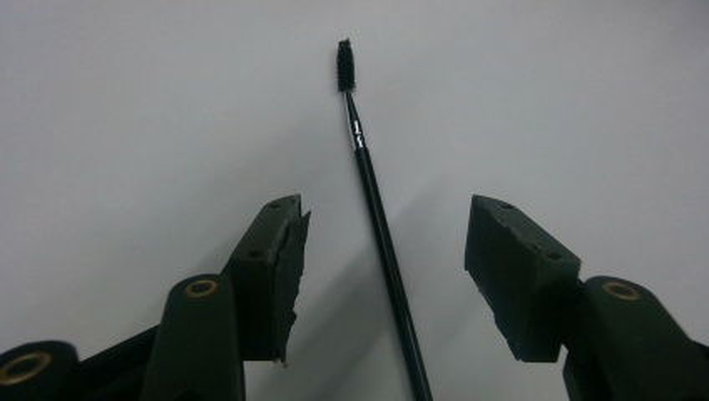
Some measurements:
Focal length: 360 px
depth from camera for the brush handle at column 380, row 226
139 mm.

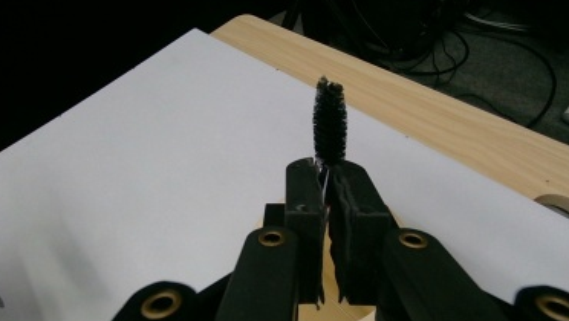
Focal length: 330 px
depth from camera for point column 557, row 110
1153 mm.

